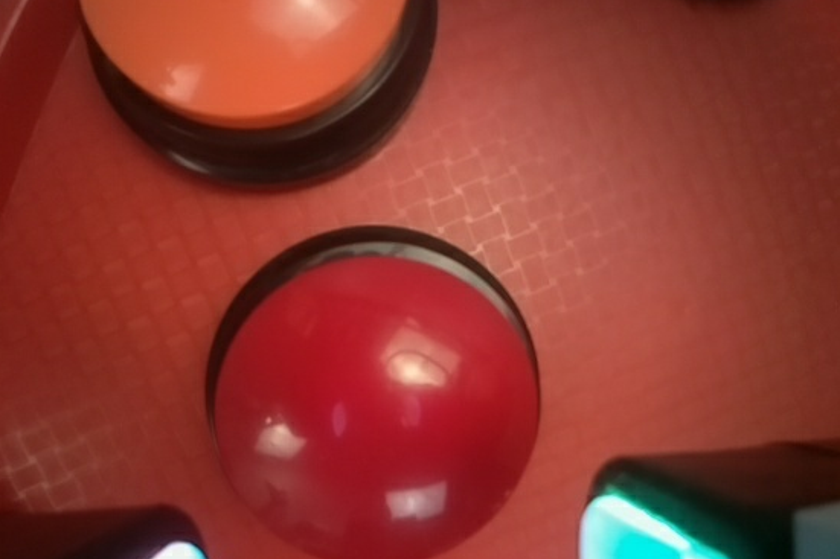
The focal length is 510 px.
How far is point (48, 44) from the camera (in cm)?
11.6
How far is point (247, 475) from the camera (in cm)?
10.6
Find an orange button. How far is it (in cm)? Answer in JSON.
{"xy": [237, 55], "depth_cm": 9.8}
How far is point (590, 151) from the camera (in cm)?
13.8
